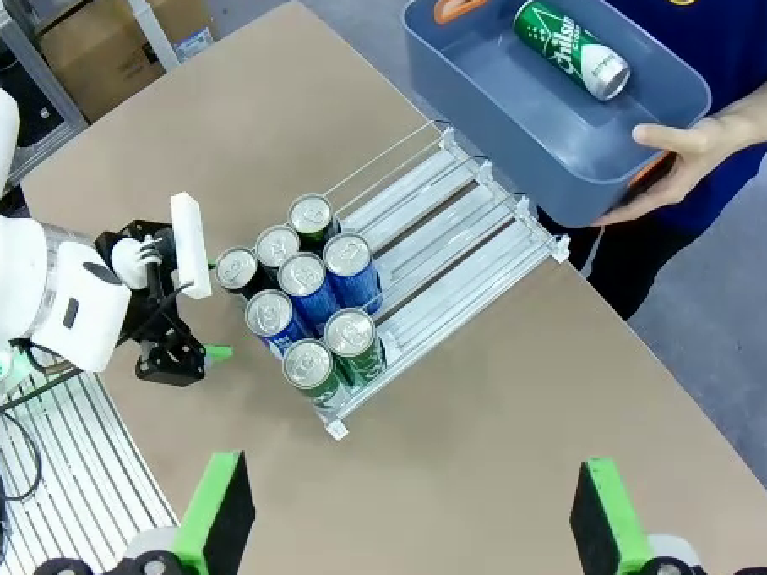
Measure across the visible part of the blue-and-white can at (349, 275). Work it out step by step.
Actual span: about 5.1 cm
Edges: (329, 282), (375, 268)
Apparent span = sqrt((375 - 329)^2 + (282 - 268)^2) = 48 px
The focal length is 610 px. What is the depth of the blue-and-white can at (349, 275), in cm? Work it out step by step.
Distance = focal length * actual span / apparent span = 610 * 5.1 / 48 = 64.8 cm
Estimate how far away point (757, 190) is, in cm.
180.2
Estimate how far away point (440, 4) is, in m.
0.61
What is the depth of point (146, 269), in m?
0.41
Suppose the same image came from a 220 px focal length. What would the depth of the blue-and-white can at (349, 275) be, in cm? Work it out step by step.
Distance = focal length * actual span / apparent span = 220 * 5.1 / 48 = 23.4 cm
